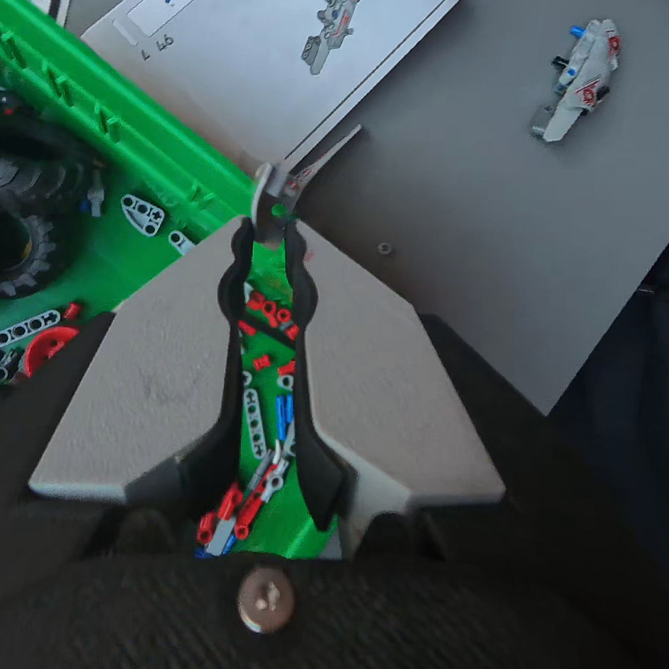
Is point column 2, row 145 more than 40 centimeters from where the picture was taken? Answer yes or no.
No.
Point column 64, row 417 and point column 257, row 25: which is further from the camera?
Point column 257, row 25 is more distant.
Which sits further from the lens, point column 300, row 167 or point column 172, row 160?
The more distant is point column 300, row 167.
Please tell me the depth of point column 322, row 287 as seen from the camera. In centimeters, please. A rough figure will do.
The camera is 10 centimeters from point column 322, row 287.
